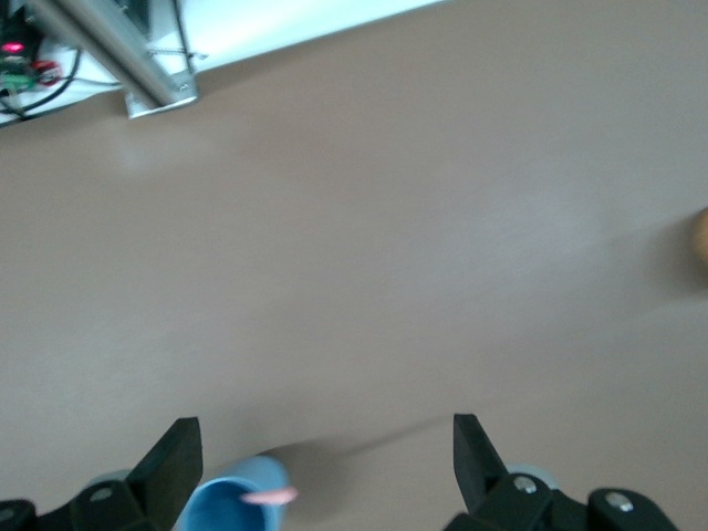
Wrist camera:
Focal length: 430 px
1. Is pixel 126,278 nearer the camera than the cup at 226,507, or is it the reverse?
The cup at 226,507
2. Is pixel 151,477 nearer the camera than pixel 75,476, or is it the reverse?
Pixel 151,477
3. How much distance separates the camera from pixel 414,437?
About 44.5 cm
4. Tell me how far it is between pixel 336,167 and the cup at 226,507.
About 36.2 cm
